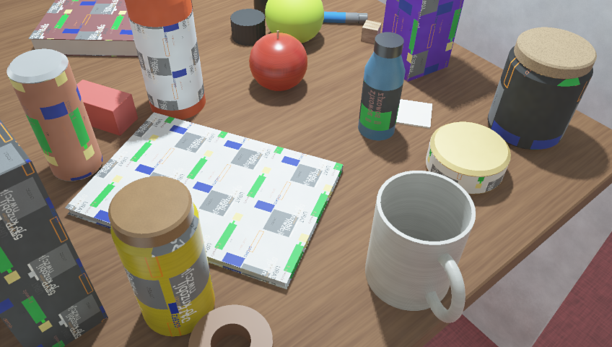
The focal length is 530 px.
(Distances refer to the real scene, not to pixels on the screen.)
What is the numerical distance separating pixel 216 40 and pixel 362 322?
482mm

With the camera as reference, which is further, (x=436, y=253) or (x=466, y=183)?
(x=466, y=183)

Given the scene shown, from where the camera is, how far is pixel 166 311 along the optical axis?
0.41 metres

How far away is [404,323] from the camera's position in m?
0.45

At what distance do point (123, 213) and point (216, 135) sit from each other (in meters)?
0.26

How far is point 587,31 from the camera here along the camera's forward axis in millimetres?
679

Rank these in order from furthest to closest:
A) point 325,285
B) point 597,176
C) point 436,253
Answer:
point 597,176 → point 325,285 → point 436,253

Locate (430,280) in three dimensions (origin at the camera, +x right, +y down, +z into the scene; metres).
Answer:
(0.101, 0.086, 0.428)

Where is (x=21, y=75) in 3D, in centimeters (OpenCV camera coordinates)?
(-25.3, -8.7, 46.8)

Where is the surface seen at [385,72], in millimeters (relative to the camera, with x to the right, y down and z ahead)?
(84, -106, 553)

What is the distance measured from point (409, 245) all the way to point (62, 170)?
1.200 ft

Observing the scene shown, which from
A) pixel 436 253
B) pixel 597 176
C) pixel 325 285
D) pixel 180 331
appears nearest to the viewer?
pixel 436 253

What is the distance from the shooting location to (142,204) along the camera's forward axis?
0.36 m

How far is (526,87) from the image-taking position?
1.825ft

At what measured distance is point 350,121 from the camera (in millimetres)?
641

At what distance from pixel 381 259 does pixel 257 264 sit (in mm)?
116

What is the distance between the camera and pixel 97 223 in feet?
1.71

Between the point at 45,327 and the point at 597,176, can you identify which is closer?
the point at 45,327

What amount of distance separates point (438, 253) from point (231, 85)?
1.278 ft

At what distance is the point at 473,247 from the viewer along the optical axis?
510mm

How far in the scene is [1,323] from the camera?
44.5 cm

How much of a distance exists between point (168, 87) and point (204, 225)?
18.4 cm

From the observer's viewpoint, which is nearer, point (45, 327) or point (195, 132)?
point (45, 327)
